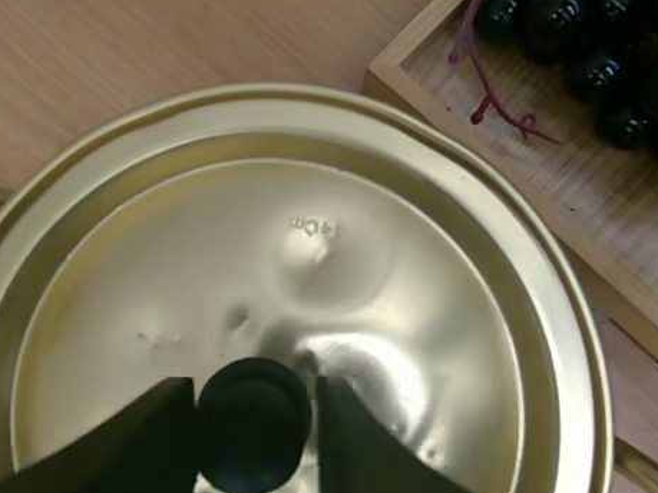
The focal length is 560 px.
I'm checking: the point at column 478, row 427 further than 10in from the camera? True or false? False
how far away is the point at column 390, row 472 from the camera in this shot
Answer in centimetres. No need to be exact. Depth: 8cm.
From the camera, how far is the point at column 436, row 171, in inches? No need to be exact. The camera is 6in from the point at column 436, row 171.
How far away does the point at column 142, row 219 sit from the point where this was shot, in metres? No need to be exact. It's 0.15m away.
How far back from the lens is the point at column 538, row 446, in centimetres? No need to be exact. The depth is 14cm.
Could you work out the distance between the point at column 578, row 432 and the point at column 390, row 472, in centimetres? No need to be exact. About 8cm.
